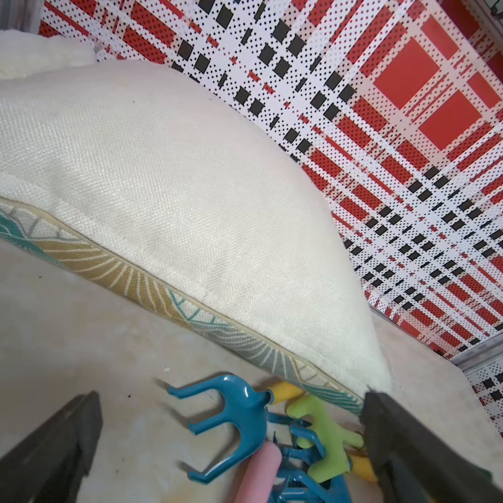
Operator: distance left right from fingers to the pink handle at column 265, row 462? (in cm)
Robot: 3.2 cm right.
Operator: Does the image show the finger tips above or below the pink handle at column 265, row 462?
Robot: In the image, the finger tips are above the pink handle at column 265, row 462.
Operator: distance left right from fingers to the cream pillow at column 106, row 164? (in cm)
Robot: 7.8 cm left.
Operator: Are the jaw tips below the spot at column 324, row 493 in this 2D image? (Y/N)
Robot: N.
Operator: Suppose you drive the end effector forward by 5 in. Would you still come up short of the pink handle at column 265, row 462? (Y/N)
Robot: N
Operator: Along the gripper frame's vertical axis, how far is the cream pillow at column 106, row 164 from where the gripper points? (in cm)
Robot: It's 5.1 cm up in the gripper's frame.
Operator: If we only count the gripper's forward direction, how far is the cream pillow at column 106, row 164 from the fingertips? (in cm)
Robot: 12.1 cm more.
